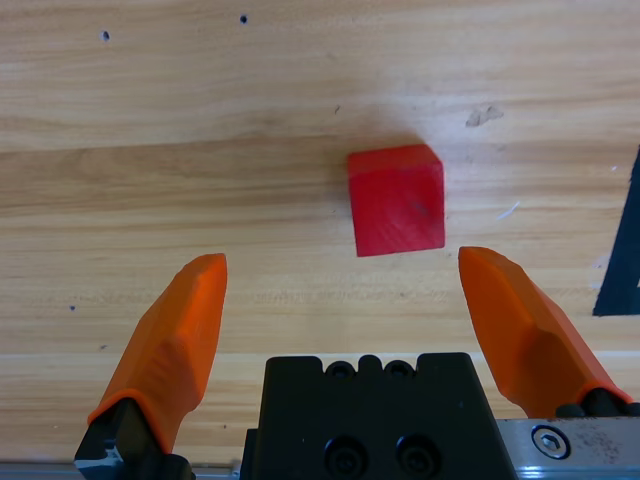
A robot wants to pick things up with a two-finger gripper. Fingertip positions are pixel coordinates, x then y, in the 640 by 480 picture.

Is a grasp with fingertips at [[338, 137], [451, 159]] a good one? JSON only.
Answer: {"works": true}

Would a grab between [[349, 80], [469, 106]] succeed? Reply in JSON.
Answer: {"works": false, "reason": "misses"}

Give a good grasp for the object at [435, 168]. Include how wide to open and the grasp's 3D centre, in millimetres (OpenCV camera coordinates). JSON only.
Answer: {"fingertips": [[328, 199], [454, 183]], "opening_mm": 63, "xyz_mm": [36, -26, 197]}

